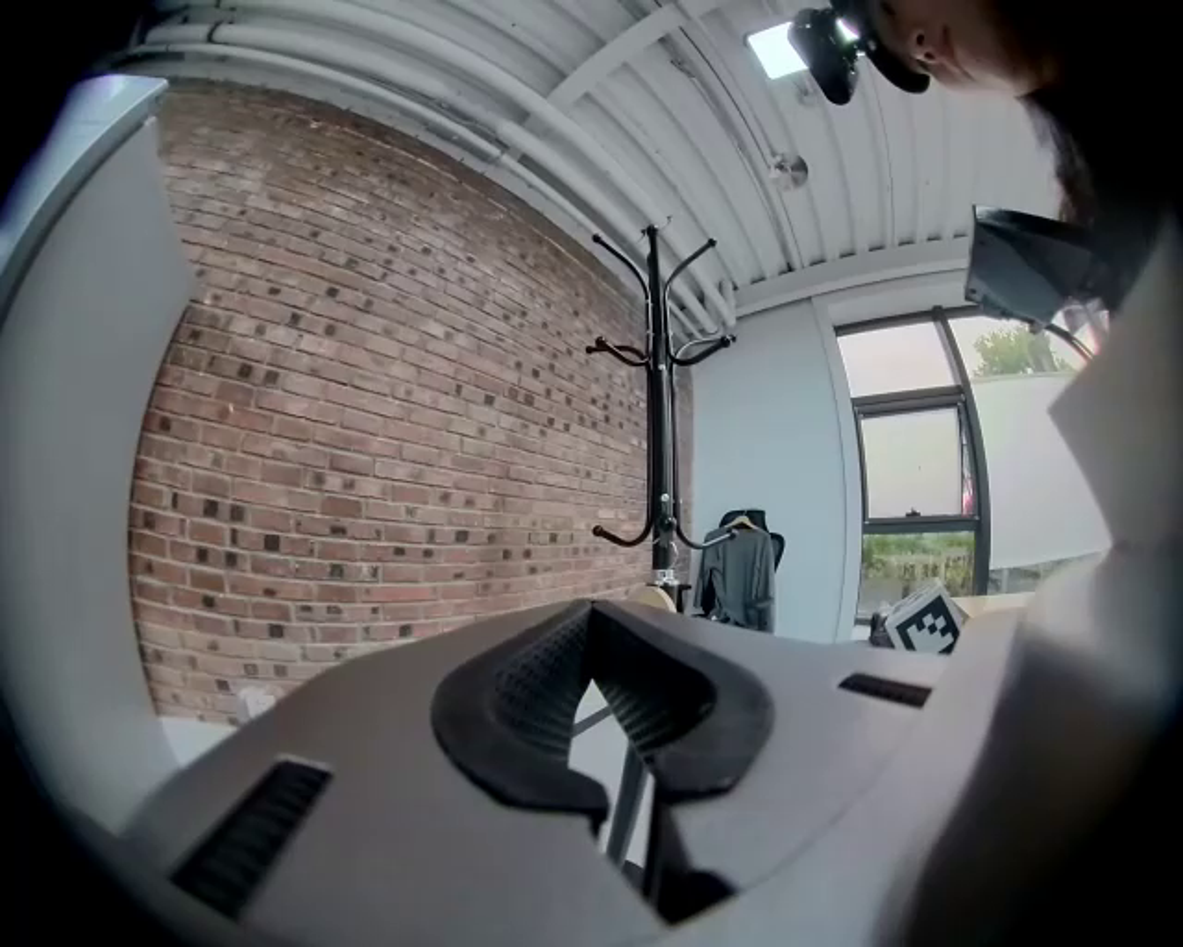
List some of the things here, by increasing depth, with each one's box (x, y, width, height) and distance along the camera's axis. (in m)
black coat rack: [586, 226, 150, 377], 0.497 m
gray jacket: [695, 529, 79, 104], 1.554 m

